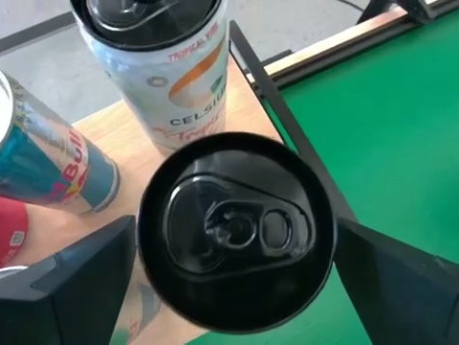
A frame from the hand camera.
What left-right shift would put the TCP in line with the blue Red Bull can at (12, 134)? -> left: 87 millimeters
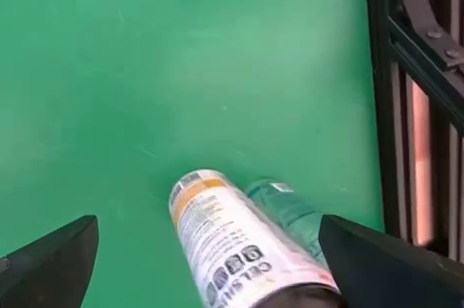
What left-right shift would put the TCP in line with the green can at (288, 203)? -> right: 69 millimeters
